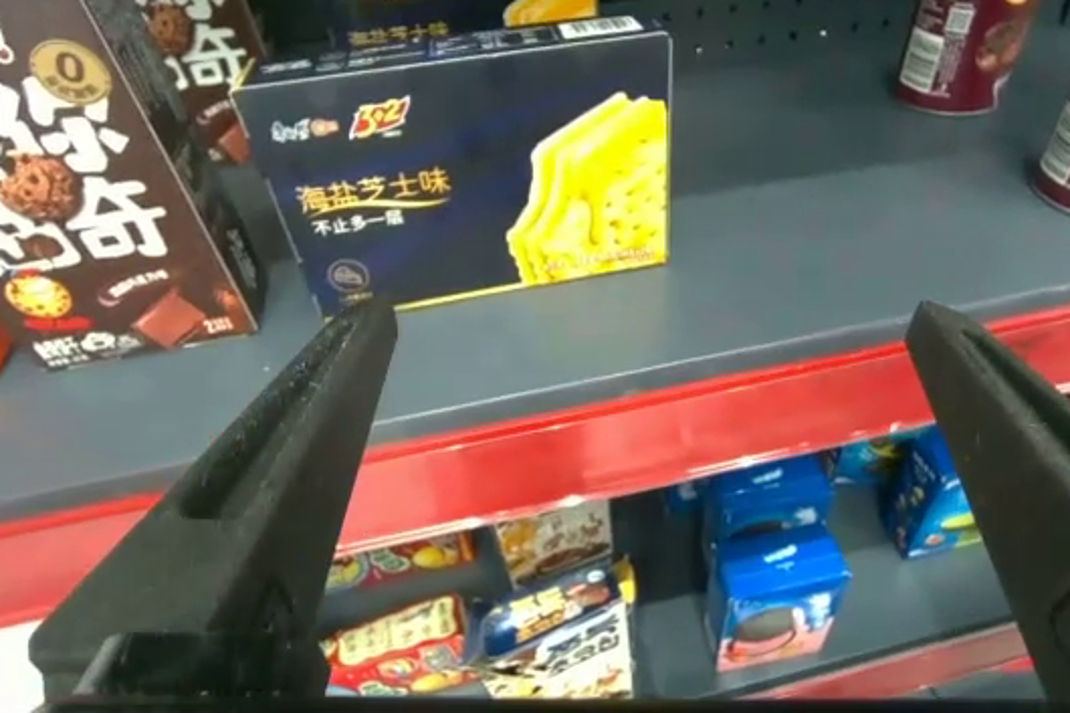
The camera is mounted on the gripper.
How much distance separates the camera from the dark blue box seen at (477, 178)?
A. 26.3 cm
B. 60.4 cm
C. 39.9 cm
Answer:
A. 26.3 cm
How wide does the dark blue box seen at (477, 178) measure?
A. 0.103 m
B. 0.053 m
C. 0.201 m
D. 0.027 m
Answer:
A. 0.103 m
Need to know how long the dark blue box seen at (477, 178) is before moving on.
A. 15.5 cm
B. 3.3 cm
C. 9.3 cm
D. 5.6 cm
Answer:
A. 15.5 cm
